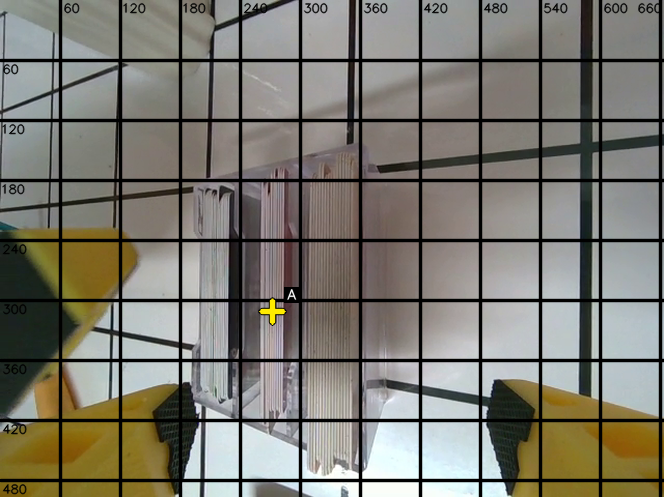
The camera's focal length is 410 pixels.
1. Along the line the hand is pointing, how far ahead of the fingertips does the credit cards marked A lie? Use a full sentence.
Along where the gripper points, the separation between its tips and the credit cards marked A is 5.6 cm.
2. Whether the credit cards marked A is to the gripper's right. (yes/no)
no
